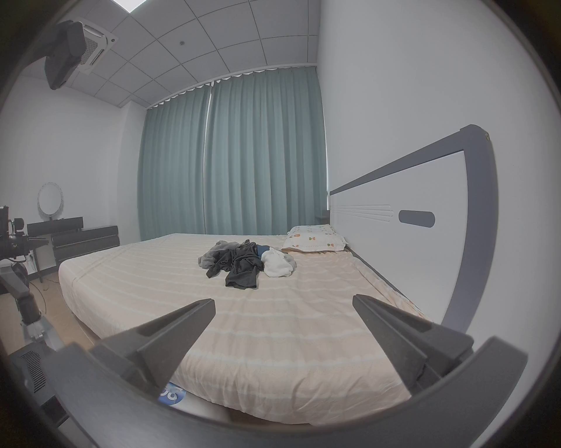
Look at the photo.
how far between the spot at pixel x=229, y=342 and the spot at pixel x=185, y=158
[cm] about 253.4 cm
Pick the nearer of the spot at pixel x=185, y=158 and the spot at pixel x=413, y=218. the spot at pixel x=413, y=218
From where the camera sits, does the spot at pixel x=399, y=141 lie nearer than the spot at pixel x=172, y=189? yes
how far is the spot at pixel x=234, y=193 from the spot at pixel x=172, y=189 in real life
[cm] about 113.2 cm
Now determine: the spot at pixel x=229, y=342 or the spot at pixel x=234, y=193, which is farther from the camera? the spot at pixel x=234, y=193
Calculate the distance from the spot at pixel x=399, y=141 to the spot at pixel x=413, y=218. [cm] about 25.8 cm
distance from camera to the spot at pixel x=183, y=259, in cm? about 83.7 cm
